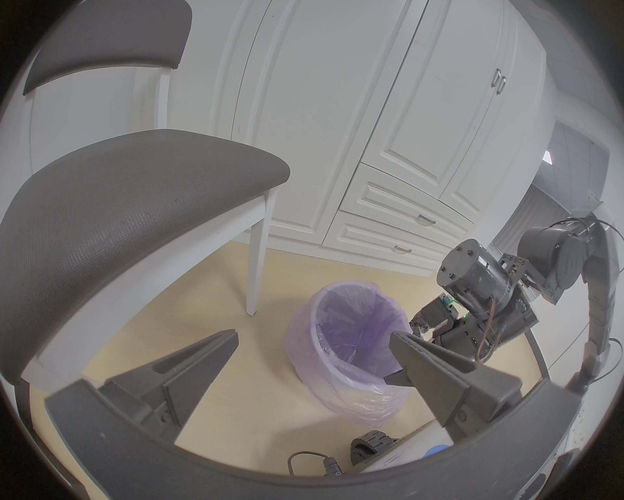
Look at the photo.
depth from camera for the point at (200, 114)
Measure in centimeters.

~34.9 cm

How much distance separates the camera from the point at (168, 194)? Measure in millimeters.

~89 mm

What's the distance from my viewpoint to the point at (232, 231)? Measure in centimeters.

~20.1 cm

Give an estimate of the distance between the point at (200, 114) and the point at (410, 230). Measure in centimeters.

~89.6 cm

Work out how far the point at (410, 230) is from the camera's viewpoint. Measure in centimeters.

~68.3 cm

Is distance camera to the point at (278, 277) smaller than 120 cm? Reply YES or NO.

YES

